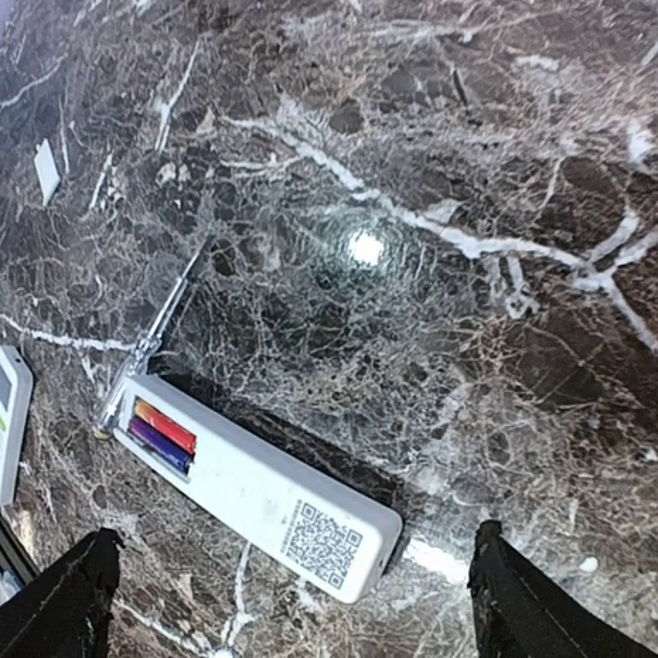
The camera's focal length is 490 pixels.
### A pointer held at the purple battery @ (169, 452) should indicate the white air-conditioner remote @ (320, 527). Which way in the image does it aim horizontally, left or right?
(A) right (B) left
A

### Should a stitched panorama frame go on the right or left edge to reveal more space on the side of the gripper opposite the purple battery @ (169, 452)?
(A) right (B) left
A

